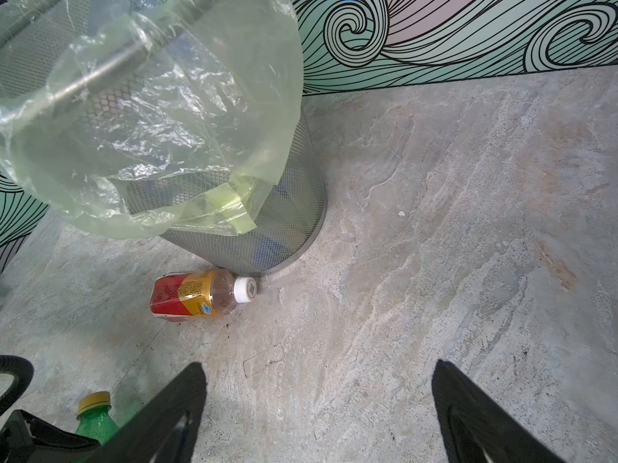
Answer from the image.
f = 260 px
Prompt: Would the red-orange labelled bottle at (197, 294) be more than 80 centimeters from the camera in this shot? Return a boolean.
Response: False

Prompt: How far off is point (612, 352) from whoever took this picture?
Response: About 23.9 centimeters

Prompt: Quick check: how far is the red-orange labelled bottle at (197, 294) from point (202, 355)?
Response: About 8.1 centimeters

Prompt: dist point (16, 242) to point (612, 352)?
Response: About 103.9 centimeters

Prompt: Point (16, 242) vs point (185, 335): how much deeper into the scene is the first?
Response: About 24.9 centimeters

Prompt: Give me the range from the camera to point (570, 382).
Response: About 23.8 centimeters

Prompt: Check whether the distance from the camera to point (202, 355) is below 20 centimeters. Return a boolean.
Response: False

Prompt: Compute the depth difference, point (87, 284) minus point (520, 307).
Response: About 18.9 centimeters

